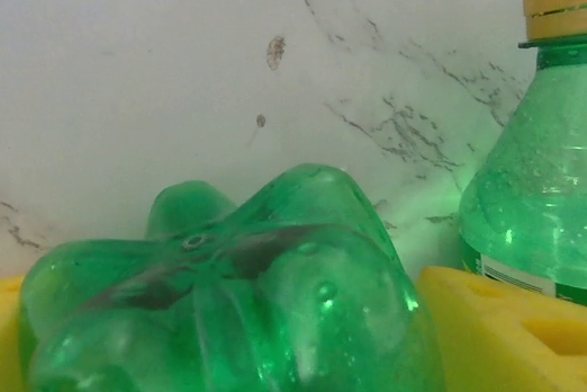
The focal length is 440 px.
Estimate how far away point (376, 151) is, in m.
0.112
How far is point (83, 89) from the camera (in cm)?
8.7
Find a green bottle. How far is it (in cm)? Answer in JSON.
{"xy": [273, 306], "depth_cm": 6.1}
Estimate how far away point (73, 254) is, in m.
0.080
